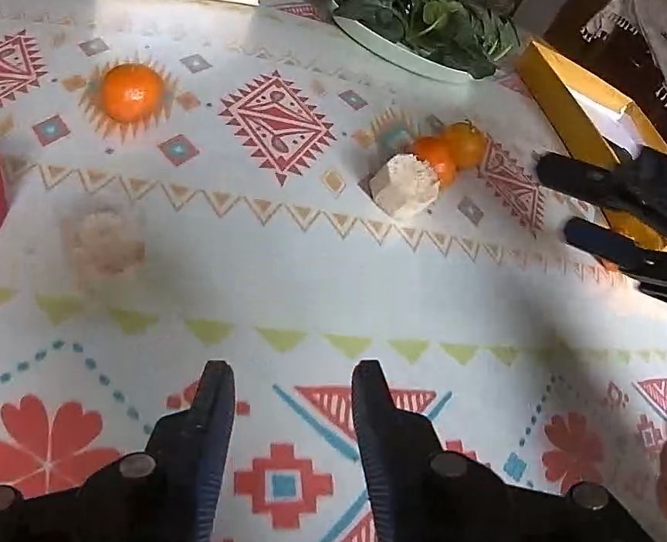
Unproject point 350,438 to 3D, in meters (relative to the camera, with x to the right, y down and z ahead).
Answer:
(0.007, 0.065, 0.177)

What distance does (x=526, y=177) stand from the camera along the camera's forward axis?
0.35m

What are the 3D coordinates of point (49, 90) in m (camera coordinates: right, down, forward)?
(-0.157, -0.100, 0.215)

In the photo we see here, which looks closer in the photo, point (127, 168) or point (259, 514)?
point (259, 514)

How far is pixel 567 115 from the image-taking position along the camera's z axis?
1.381 ft

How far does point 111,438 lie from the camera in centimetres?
14.2

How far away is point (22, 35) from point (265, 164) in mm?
192

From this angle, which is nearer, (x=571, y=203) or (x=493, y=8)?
(x=571, y=203)

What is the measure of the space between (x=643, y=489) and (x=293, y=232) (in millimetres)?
257

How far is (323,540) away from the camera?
0.15 m

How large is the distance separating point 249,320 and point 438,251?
0.12 metres

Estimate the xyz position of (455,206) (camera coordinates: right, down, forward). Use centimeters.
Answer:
(7.6, -4.0, 28.9)

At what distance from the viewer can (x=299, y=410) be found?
0.18 m

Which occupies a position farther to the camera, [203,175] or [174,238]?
[203,175]

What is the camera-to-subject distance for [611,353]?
0.27 metres

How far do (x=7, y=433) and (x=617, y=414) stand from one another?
0.31m

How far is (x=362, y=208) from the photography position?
0.25 metres

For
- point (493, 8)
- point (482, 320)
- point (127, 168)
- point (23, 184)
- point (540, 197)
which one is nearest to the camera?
point (23, 184)

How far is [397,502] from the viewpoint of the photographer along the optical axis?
7.3 centimetres

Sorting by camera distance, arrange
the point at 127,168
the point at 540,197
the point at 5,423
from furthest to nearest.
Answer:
the point at 540,197
the point at 127,168
the point at 5,423

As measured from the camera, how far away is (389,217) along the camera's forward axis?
258 millimetres

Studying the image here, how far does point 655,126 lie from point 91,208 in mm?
1651

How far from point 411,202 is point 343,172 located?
45 mm
